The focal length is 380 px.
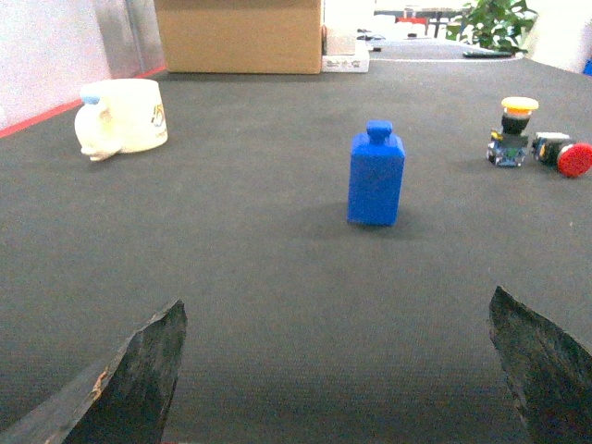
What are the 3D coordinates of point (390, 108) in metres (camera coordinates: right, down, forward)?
(0.171, -0.243, 0.746)

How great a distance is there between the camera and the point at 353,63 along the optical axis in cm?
110.9

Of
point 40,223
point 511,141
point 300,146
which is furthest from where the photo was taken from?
point 300,146

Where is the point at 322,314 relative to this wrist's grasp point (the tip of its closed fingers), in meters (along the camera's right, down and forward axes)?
(0.003, 0.036, 0.160)

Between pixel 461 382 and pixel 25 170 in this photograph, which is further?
pixel 25 170

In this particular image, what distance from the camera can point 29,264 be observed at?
0.308 metres

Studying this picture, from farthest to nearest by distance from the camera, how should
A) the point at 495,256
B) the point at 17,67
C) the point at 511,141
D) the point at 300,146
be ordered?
1. the point at 17,67
2. the point at 300,146
3. the point at 511,141
4. the point at 495,256

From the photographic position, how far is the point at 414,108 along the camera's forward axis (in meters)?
0.746

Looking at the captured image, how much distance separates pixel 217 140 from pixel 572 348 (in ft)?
1.824

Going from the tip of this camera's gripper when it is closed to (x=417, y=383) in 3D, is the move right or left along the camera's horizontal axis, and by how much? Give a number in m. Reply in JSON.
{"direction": "right", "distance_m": 0.058}

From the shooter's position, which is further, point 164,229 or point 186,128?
point 186,128

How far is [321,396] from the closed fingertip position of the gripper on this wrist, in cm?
13.7

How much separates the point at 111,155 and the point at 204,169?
0.483 ft

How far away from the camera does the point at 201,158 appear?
506 mm

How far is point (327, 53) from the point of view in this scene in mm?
1111

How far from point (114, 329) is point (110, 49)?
3.254ft

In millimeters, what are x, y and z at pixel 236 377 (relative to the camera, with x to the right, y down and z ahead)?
(-41, 88, 223)

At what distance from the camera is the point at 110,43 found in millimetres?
983

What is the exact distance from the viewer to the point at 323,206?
38.7 centimetres

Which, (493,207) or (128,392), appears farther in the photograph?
(493,207)

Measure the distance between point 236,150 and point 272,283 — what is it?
0.993 feet

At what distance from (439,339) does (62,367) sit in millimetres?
236

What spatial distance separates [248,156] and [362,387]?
369mm

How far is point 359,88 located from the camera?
3.010 feet

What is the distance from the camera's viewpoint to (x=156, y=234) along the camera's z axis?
347mm

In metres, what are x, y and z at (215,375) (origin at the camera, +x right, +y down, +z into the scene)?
(-0.053, 0.087, 0.224)

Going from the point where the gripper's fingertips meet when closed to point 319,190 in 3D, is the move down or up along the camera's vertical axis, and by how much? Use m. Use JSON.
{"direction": "up", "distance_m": 0.068}
